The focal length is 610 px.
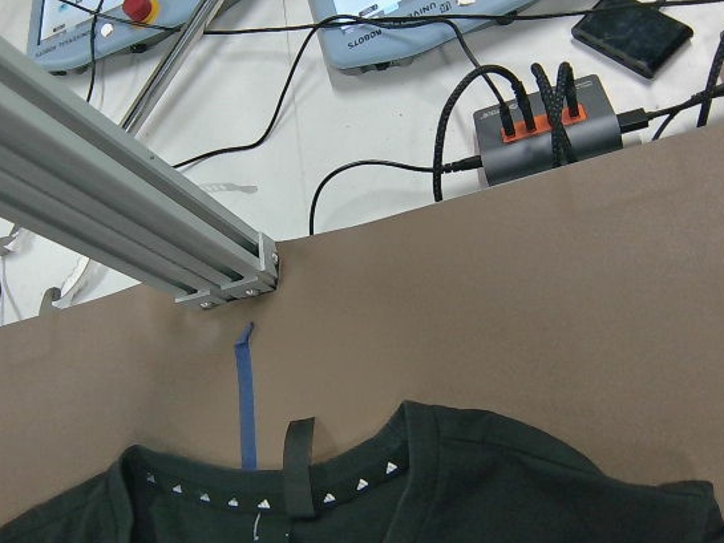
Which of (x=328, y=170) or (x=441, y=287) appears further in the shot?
(x=328, y=170)

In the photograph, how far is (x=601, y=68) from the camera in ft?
1.561

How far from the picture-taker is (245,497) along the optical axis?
351 mm

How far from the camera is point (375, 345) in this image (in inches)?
14.02

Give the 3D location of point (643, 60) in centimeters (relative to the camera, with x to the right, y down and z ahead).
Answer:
(20.5, -15.4, 45.4)

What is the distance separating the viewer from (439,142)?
0.381 metres

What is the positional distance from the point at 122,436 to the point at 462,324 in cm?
23.2

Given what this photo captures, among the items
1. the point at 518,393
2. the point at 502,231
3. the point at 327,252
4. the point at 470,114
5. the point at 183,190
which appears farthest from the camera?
the point at 470,114

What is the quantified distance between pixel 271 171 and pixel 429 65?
16.7cm

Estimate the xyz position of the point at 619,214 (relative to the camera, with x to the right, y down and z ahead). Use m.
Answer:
(0.137, -0.030, 0.332)

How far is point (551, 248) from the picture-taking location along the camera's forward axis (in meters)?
0.338

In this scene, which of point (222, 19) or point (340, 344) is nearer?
point (340, 344)

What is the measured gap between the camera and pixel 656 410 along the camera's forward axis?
0.300 meters

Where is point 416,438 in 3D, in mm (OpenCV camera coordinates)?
(28, 86, 319)

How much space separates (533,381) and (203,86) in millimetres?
460

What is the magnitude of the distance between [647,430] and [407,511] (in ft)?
0.406

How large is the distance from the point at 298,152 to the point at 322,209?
0.067m

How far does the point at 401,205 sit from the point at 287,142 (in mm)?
135

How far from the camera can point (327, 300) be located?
374mm

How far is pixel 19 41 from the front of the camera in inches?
30.13

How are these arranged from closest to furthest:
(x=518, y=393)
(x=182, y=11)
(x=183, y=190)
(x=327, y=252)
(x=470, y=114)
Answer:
1. (x=183, y=190)
2. (x=518, y=393)
3. (x=327, y=252)
4. (x=470, y=114)
5. (x=182, y=11)

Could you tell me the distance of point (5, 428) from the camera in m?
0.431

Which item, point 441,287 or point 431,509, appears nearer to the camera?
point 431,509
